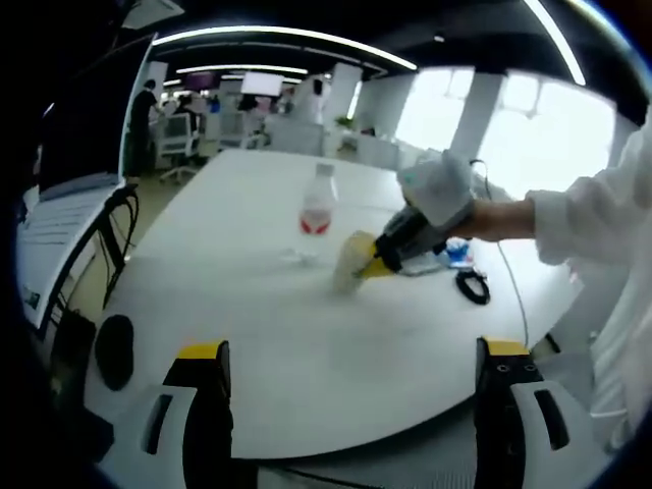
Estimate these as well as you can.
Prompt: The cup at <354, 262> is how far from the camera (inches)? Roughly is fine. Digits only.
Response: 12

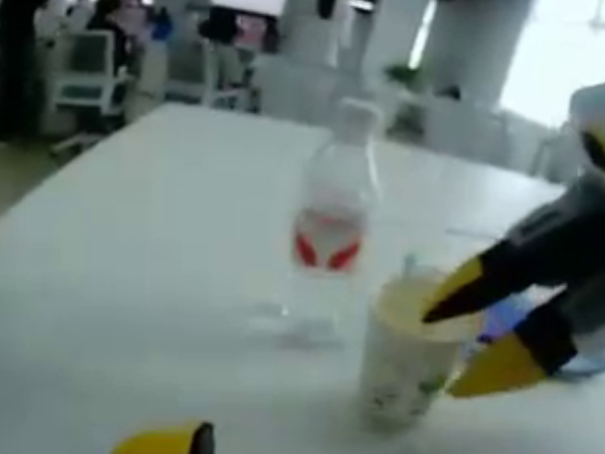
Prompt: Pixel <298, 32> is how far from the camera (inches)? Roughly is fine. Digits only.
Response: 101

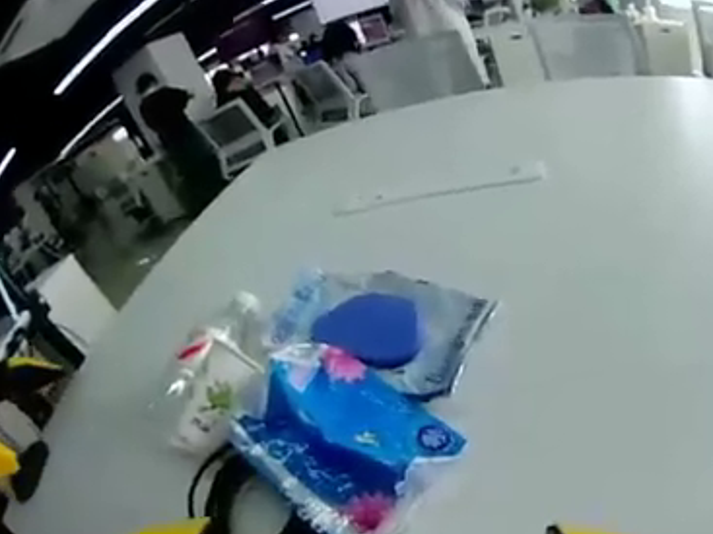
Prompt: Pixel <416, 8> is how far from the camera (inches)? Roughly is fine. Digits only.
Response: 86

